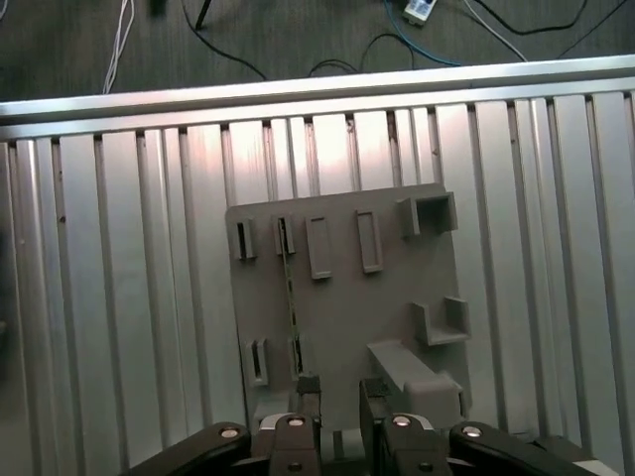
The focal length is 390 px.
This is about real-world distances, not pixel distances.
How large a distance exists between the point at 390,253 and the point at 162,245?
213mm

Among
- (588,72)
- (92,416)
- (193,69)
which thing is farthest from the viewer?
(193,69)

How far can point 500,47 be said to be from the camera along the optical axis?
1272mm

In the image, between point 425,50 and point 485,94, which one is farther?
point 425,50

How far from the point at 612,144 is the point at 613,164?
0.065ft

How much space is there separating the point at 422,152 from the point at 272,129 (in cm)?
14.5

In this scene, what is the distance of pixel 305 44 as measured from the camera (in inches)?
48.77

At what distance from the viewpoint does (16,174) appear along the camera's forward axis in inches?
14.49

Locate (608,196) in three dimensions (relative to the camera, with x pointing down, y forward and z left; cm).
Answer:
(-4.6, 38.2, -28.8)

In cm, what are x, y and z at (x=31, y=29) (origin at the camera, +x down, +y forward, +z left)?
(-67.5, 122.3, 89.4)

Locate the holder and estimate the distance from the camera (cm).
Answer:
(338, 317), 36.4 cm

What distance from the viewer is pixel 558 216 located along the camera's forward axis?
0.382 metres

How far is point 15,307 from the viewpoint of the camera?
1.181 ft

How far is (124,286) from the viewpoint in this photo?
0.364 m

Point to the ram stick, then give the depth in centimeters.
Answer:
(290, 288), 36.1 centimeters

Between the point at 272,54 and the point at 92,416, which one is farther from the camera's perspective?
the point at 272,54

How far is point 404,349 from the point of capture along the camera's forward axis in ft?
1.116

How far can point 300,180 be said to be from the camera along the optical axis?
37.3cm

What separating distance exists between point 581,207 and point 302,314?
0.291 meters
